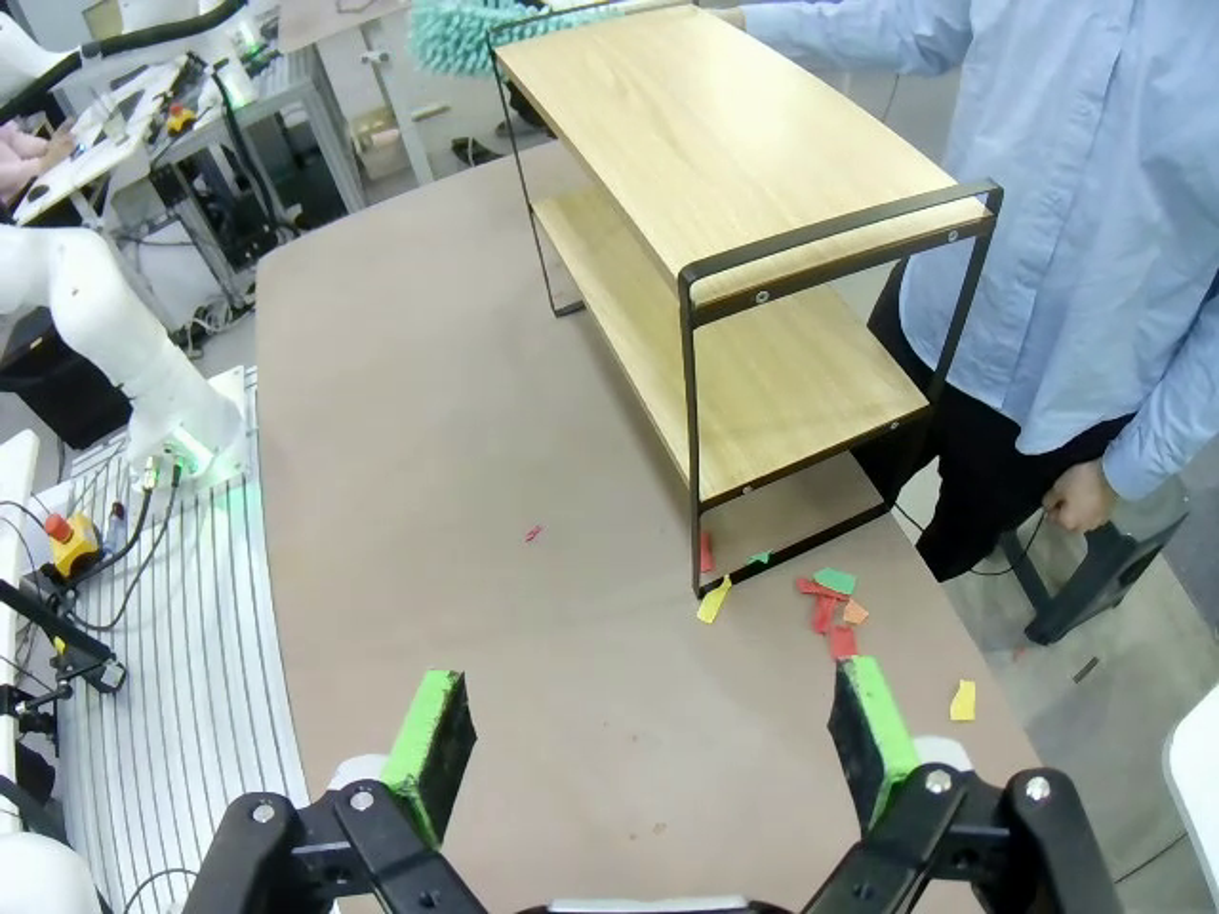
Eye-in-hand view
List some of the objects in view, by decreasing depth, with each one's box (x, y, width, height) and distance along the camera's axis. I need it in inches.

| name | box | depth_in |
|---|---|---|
| gray step stool | [1000, 478, 189, 168] | 38.2 |
| red emergency stop button | [44, 514, 30, 31] | 31.9 |
| yellow paper scrap | [697, 575, 34, 50] | 23.2 |
| green paper scrap | [813, 567, 42, 29] | 23.0 |
| red paper scrap | [813, 596, 25, 40] | 22.5 |
| red paper scrap | [829, 625, 30, 36] | 21.8 |
| yellow paper scrap | [950, 680, 25, 42] | 19.9 |
| wooden two-tier shelf | [490, 6, 512, 588] | 14.4 |

